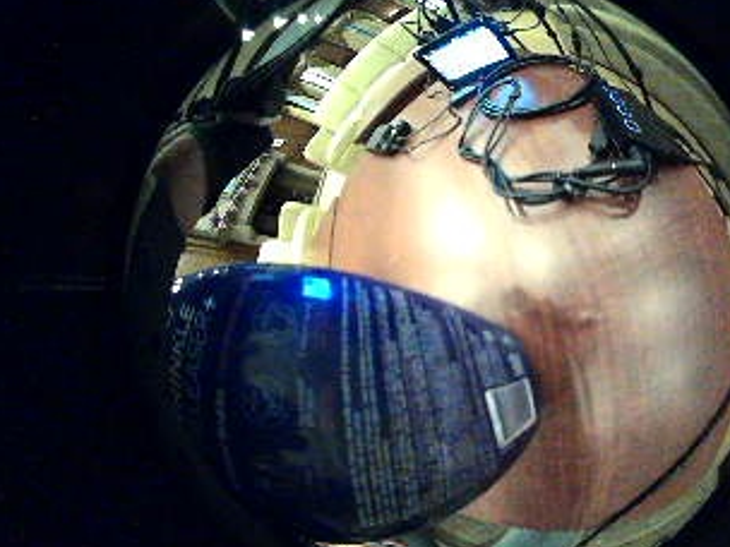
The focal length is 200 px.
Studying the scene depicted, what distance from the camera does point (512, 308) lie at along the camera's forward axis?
4.99 inches

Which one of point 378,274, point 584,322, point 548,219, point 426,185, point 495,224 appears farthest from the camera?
point 378,274

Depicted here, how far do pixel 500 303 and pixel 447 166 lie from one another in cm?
17.8

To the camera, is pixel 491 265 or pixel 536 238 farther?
pixel 491 265

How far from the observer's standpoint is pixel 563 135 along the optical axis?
7.9 cm

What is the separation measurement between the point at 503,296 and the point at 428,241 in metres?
0.122

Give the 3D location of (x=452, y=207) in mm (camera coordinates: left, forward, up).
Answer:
(-94, 197, 76)

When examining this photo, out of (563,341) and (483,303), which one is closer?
(563,341)

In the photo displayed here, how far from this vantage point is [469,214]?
17.4 centimetres

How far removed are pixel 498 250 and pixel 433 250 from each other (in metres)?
0.091

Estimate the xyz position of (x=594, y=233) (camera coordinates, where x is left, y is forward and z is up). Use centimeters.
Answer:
(-14.3, 6.2, 2.9)

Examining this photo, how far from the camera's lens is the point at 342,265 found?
492mm

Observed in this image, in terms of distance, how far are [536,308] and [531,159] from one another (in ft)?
0.457

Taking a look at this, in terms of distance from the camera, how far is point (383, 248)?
345mm

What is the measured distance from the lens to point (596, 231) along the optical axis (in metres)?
0.060

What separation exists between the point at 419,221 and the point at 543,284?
0.184 meters

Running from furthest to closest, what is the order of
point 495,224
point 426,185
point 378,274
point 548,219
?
point 378,274 > point 426,185 > point 495,224 > point 548,219

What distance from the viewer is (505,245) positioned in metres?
0.134

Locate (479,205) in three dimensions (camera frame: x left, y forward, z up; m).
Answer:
(-0.107, 0.163, 0.070)

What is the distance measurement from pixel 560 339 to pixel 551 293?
0.037 meters

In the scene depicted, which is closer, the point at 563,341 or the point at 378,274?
the point at 563,341

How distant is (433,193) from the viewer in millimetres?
230

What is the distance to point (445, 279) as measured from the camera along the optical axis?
0.674ft
